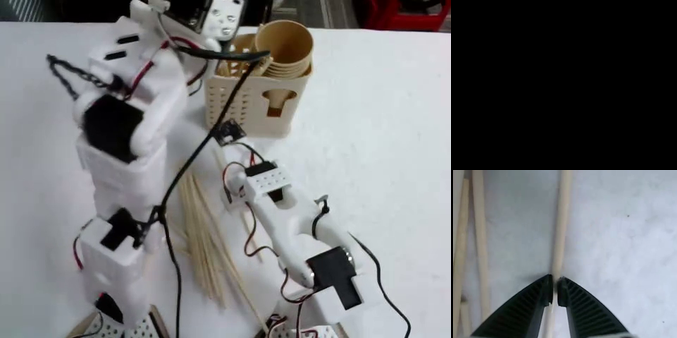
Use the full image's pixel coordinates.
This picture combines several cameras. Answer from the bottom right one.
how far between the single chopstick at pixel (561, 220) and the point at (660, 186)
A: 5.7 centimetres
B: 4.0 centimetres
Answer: A
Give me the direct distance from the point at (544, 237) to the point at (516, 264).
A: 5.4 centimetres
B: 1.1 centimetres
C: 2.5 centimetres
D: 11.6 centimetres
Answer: C
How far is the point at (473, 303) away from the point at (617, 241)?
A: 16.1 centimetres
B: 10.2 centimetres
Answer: B
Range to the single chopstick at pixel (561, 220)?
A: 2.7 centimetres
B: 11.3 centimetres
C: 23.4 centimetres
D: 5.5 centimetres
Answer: B
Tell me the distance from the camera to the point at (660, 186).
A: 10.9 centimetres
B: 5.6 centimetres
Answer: A
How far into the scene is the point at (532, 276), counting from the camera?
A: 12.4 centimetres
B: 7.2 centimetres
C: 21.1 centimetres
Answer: A
